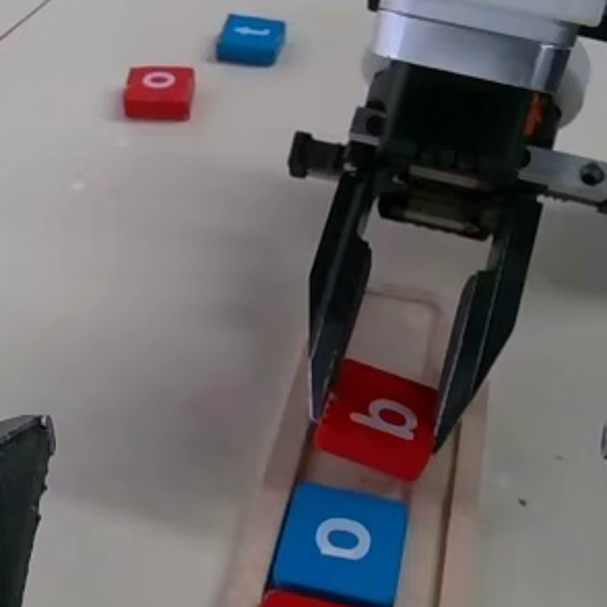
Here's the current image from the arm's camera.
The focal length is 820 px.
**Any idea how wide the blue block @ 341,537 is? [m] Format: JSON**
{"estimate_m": 0.032}

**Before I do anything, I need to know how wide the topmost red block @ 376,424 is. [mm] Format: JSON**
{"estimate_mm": 30}

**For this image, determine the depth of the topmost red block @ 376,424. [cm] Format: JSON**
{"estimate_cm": 22.7}

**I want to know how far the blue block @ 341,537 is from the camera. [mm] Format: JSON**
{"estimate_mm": 215}

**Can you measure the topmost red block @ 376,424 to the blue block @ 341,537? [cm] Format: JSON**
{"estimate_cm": 3.4}

